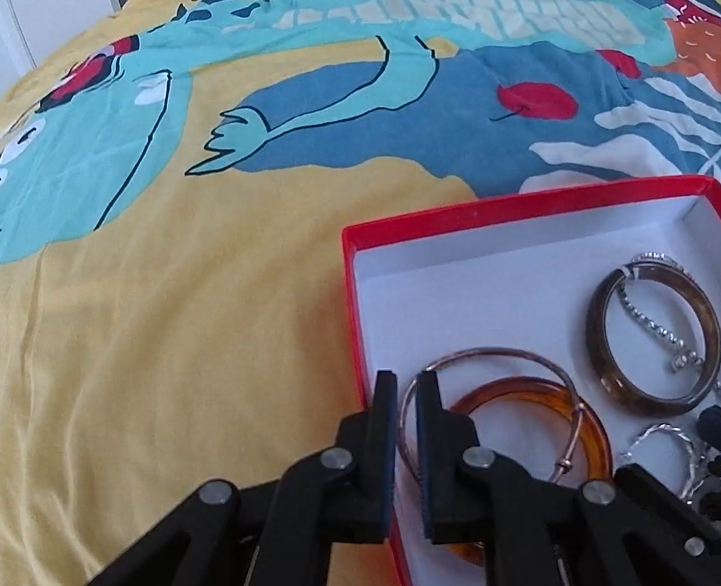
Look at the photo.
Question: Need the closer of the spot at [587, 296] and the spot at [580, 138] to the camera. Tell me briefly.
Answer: I'd say the spot at [587, 296].

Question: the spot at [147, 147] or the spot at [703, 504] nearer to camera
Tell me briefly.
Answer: The spot at [703, 504] is nearer.

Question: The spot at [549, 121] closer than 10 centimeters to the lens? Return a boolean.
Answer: False

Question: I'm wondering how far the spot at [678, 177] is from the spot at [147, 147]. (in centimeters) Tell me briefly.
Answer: About 35.8 centimeters, straight-line.

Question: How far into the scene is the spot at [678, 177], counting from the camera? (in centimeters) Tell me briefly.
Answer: I'd estimate 14.3 centimeters.

